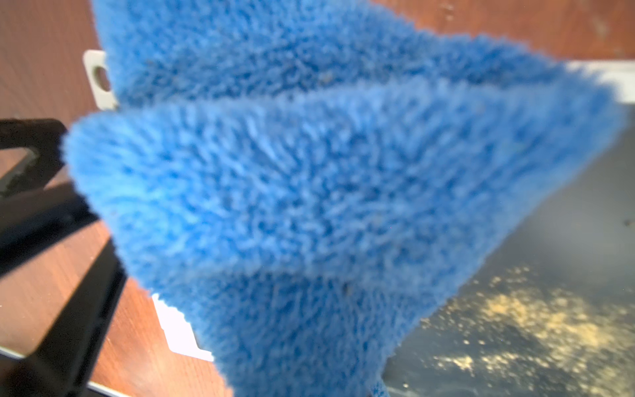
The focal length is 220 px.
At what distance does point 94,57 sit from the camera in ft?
0.283

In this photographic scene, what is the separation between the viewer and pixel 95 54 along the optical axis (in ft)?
0.281

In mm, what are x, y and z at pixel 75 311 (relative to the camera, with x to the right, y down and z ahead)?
(-89, 41, 84)

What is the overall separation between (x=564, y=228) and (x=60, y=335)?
17.5 centimetres

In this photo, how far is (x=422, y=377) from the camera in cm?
10.6

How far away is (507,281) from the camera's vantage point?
8.1 centimetres

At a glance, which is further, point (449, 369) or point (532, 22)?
point (449, 369)

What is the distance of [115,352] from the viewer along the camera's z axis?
17.1cm

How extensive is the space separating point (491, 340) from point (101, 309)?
16.0cm

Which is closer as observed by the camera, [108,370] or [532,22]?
[532,22]

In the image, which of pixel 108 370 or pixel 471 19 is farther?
pixel 108 370

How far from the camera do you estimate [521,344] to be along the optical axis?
0.089 m

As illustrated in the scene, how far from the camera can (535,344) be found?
3.46 inches

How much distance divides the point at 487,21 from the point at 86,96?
14.7 centimetres

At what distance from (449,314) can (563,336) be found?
0.039m

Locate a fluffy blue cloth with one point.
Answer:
(327,188)

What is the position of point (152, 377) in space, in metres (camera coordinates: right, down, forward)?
(-0.122, 0.131, 0.172)

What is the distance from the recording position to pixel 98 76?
3.58 inches
